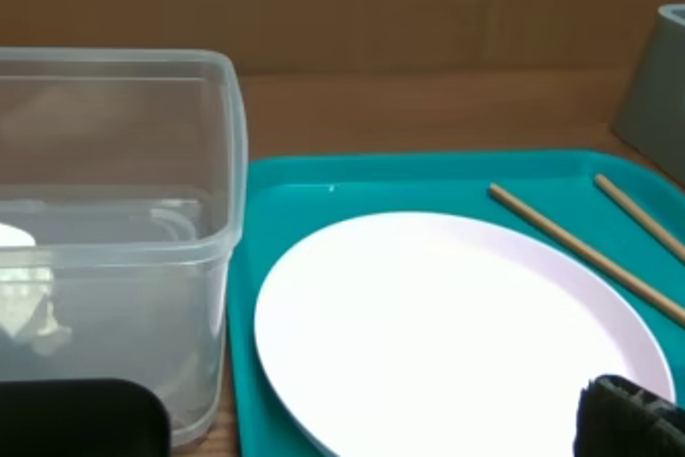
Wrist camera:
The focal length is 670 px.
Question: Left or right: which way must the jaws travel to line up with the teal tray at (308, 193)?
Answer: right

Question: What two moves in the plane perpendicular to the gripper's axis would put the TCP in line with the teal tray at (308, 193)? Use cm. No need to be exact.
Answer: 3 right / 14 down

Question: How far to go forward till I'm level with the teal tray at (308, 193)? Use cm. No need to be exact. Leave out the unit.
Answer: 32

